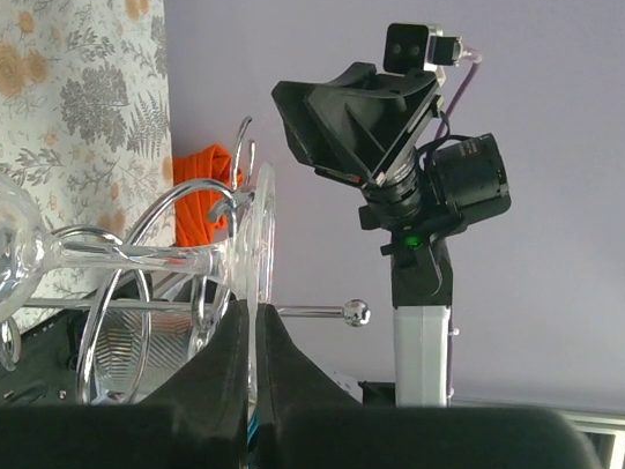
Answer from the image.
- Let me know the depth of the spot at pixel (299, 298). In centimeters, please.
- Roughly 91.6cm from the viewpoint.
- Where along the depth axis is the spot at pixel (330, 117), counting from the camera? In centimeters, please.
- 34.9cm, roughly.
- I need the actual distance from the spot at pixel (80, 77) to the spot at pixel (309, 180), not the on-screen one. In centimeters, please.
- It's about 42.7cm.
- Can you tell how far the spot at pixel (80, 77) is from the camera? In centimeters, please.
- It's roughly 52.4cm from the lens.
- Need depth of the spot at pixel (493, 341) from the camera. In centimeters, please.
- Its depth is about 90.4cm.
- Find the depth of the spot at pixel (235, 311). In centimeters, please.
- Estimated at 12.9cm.
